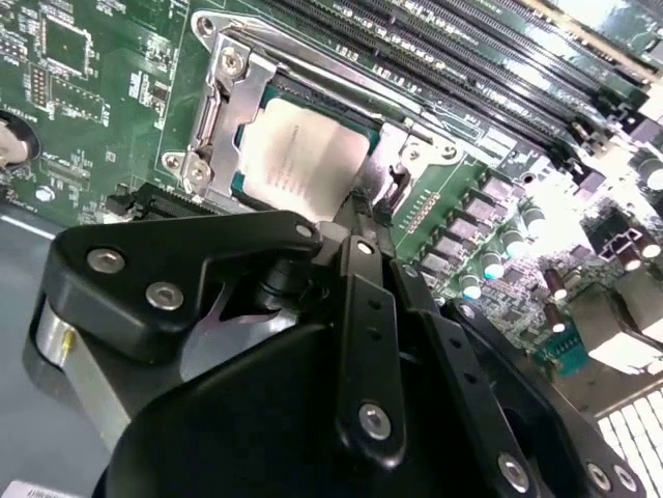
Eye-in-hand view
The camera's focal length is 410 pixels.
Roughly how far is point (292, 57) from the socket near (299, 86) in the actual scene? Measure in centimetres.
0.9 cm
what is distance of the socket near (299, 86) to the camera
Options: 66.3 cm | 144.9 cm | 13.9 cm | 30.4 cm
13.9 cm
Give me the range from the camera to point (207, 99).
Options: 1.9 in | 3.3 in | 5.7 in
5.7 in
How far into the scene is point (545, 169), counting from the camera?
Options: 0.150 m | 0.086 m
0.150 m
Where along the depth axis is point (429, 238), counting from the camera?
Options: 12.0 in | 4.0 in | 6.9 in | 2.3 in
6.9 in
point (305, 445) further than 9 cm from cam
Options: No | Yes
No
